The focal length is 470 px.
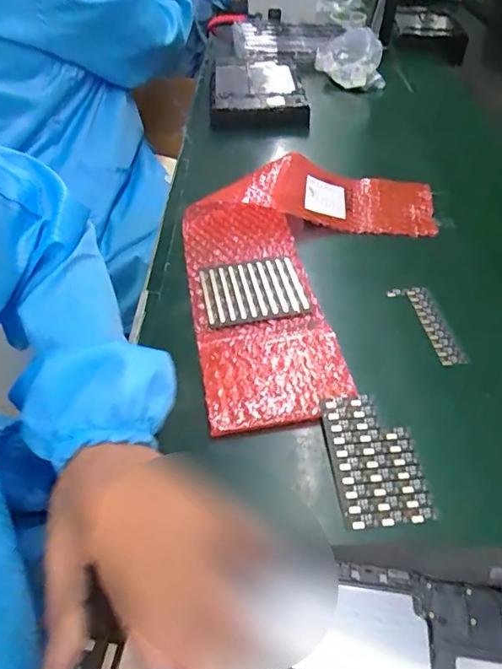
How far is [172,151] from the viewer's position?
3.691ft

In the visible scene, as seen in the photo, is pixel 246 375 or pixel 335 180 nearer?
pixel 246 375

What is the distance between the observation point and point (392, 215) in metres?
0.556

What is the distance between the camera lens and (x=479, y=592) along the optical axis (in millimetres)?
260

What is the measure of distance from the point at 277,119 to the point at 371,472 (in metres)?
0.618

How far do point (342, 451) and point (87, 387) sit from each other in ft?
0.598

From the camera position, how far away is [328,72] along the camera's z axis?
2.864 feet

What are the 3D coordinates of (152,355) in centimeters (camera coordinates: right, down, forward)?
(-6.7, 1.4, 32.1)

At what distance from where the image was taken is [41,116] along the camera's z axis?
73.3 centimetres

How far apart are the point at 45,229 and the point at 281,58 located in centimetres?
73.6

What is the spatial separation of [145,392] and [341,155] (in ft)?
2.598

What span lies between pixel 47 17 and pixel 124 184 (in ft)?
0.814

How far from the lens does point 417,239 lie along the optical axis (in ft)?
1.714

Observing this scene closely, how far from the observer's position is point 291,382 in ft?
1.257

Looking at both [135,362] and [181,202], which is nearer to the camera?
[135,362]

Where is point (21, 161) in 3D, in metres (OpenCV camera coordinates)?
(-0.177, -0.133, 0.367)

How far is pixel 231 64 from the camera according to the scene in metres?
0.857

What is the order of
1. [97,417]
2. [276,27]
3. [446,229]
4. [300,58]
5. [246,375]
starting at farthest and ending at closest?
[276,27] > [300,58] > [446,229] > [246,375] > [97,417]

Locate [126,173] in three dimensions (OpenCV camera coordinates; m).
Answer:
(-0.216, -0.279, 0.820)

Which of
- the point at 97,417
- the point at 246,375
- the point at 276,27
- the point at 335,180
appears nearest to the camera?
the point at 97,417

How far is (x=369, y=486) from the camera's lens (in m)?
0.328

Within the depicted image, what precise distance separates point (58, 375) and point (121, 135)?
653mm

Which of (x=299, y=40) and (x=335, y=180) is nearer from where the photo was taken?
(x=335, y=180)
